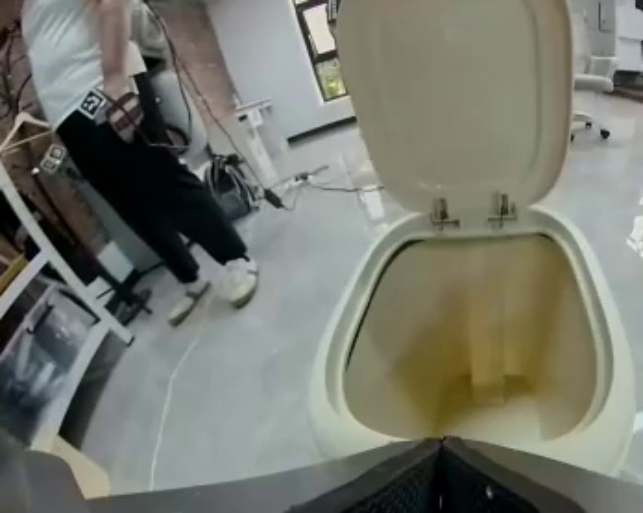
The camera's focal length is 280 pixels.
How much is the distance from pixel column 346, row 159 to the lid near column 455, row 76?
Answer: 222.6 cm
Checking: how far is pixel column 287, row 115 from my camera right now?
Answer: 434.0 cm
Pick the nearer of pixel column 509, row 211 and pixel column 224, row 338.
Answer: pixel column 509, row 211
Tell me the distance from the viewpoint to the lid near column 455, row 76.
Answer: 21.1 cm
So how far is pixel column 224, row 338 from pixel column 436, row 122?
Answer: 98.3 cm
Which of pixel column 499, row 146 and pixel column 346, row 159 is the camera farther from?
Answer: pixel column 346, row 159
Can you tell how far pixel column 483, row 131 is from the camera?
Answer: 22.4 cm
